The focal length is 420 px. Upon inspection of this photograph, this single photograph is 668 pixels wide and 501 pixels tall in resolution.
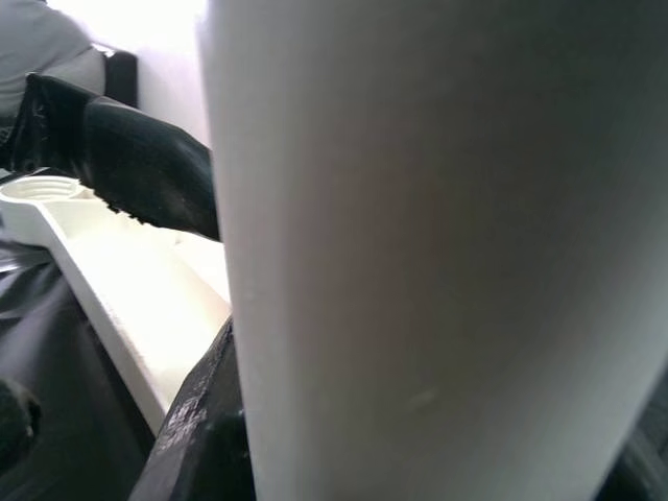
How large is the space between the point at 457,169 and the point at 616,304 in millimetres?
27

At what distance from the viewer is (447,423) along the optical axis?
55 mm

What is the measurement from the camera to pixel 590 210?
45 mm

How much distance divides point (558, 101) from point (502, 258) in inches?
0.66

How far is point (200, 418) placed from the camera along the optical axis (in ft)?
0.201

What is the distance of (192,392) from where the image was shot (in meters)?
0.064

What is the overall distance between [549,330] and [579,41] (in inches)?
1.24

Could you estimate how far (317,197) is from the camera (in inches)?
1.88

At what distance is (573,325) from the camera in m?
0.050

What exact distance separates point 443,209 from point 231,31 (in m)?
0.030

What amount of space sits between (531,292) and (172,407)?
0.053 m

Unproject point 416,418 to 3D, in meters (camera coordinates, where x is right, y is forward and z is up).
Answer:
(0.011, 0.055, -0.023)

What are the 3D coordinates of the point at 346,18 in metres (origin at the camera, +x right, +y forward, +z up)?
(0.001, 0.042, 0.022)

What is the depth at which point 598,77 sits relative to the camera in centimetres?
4.1

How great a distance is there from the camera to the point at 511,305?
48 mm

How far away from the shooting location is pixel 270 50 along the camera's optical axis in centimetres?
4.5

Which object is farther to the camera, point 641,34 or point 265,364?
point 265,364

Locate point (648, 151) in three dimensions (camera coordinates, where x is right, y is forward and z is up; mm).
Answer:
(33, 43, 9)
